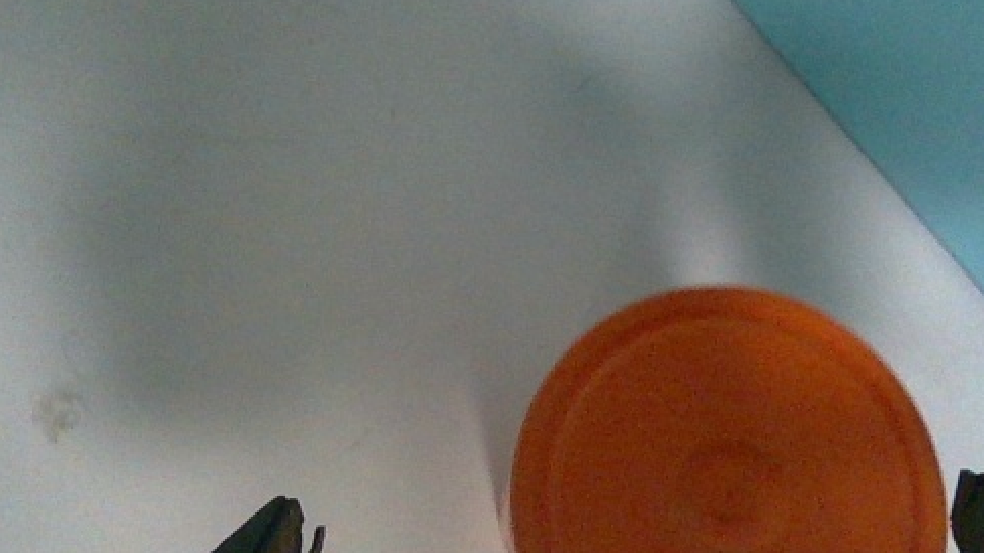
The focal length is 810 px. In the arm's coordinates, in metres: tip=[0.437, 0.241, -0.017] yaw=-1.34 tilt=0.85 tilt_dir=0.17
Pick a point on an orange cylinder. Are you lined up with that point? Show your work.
Orange cylinder: pixel (727, 527)
Where the gripper would land if lowered straight down: (594, 504)
Gap right in the image ≈ 0.011 m
Gap up in the image ≈ -0.004 m
Image right, in the arm's axes = (cos(yaw), sin(yaw)) = (cos(-1.34), sin(-1.34)) = (0.229, -0.973)
Image up, in the arm's axes = (-sin(yaw), cos(yaw)) = (0.973, 0.229)
Move = gap right · image right + gap up · image up = 0.011 · (0.229, -0.973) + (-0.004) · (0.973, 0.229) = (-0.001, -0.012) m
Goal = tip + move = (0.437, 0.241) + (-0.001, -0.012) = (0.436, 0.229) m
Distance to move = √((-0.001)² + (-0.012)²) = 0.012 m
Lined up (within 0.02 m)? 0.012 < 0.02, so yes
